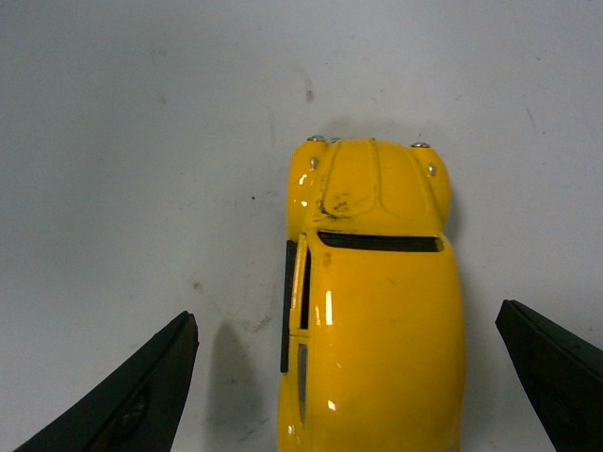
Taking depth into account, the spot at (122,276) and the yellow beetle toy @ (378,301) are 8.3 cm apart.
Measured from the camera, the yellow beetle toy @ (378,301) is 8.2 cm away.
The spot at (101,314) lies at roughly 11.5 cm from the camera.
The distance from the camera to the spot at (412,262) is 8.7 cm.
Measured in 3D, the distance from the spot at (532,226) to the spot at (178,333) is 12.3 cm.
